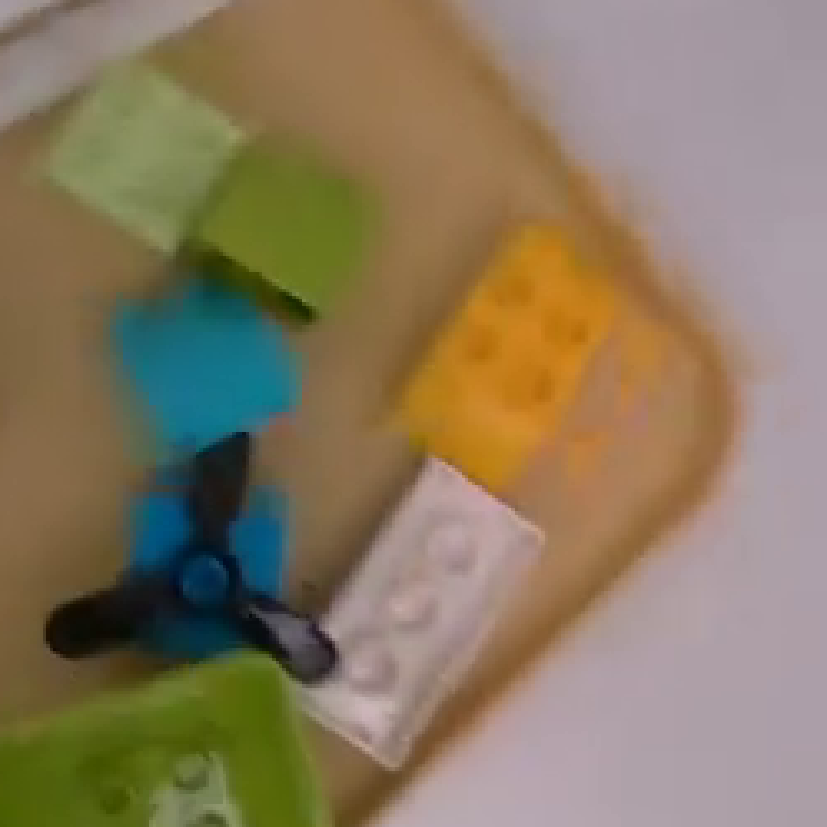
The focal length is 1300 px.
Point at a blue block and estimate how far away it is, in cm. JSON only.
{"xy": [207, 363], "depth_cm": 27.6}
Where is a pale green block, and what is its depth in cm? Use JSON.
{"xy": [147, 147], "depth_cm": 27.7}
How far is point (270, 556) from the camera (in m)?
0.285
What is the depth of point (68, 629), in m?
0.273
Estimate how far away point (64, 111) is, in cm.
29.1
